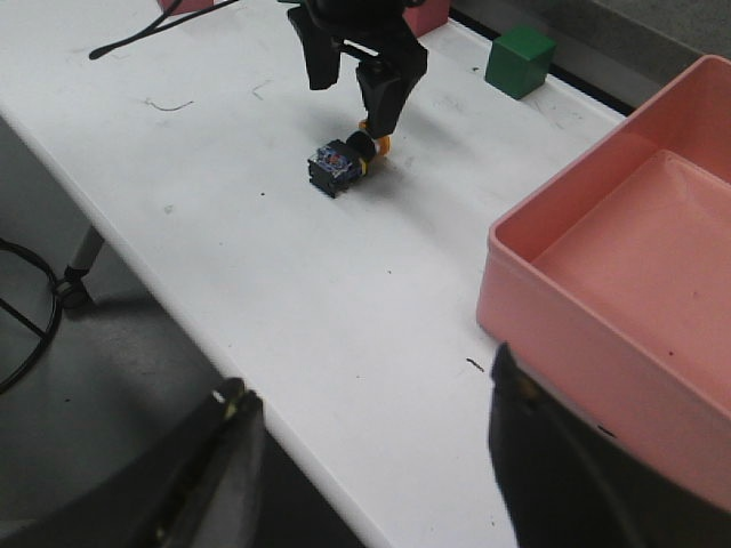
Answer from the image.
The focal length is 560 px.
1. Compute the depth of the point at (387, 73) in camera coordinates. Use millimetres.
415
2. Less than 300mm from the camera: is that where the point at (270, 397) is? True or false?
False.
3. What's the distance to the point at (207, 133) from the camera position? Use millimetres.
550
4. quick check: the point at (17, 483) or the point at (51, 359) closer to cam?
point at (17, 483)
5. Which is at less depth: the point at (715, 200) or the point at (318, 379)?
point at (318, 379)
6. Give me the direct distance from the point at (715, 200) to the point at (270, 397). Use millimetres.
434
